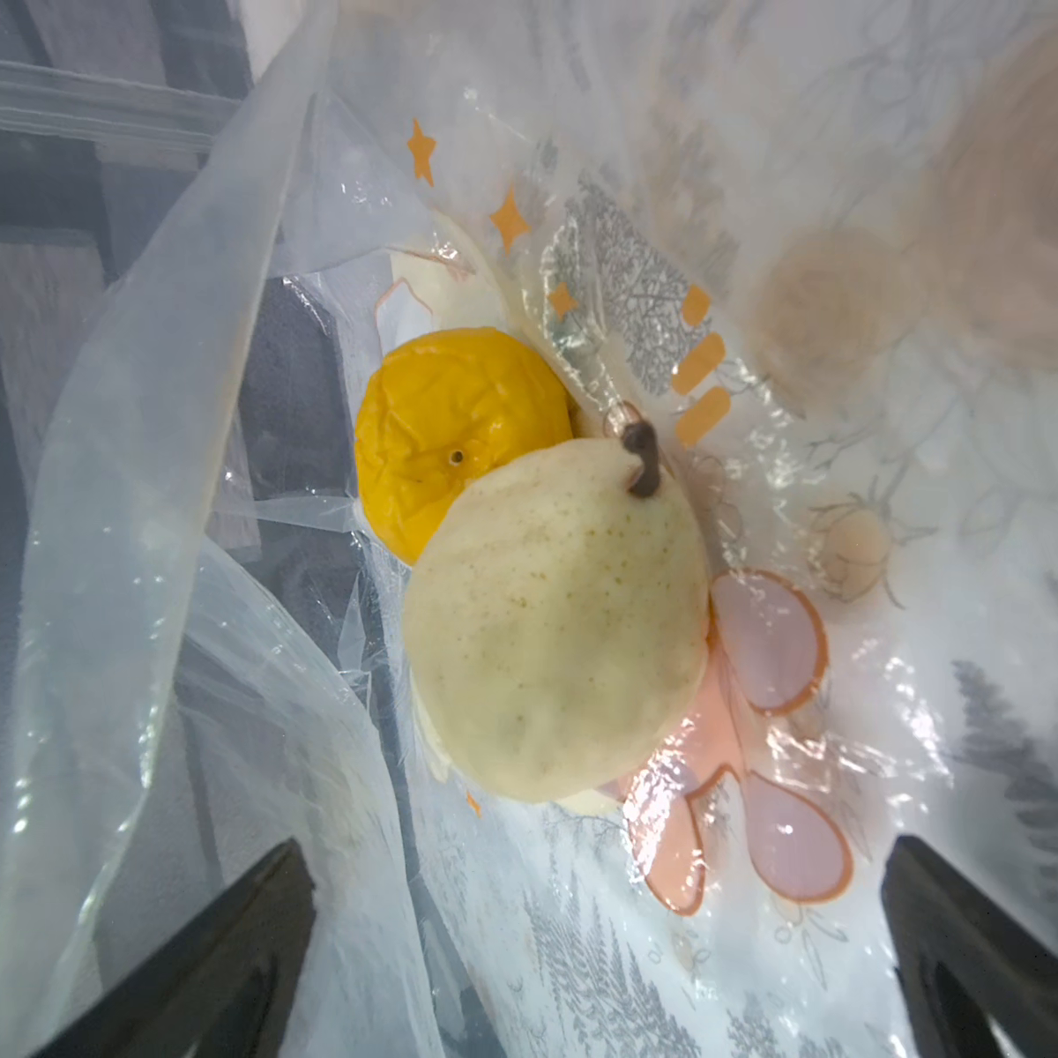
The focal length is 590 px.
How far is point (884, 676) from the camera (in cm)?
10.6
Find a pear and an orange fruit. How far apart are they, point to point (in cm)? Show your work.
Pear: pixel (558, 631), depth ≈ 12.4 cm
Orange fruit: pixel (449, 431), depth ≈ 16.7 cm
Difference across the image ≈ 5.7 cm
Depth difference = 16.7 - 12.4 = 4.3 cm
Total distance = √(difference across the image² + depth difference²) = √(5.7² + 4.3²) = 7.1 cm
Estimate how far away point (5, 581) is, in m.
0.509
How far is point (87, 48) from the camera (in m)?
0.492
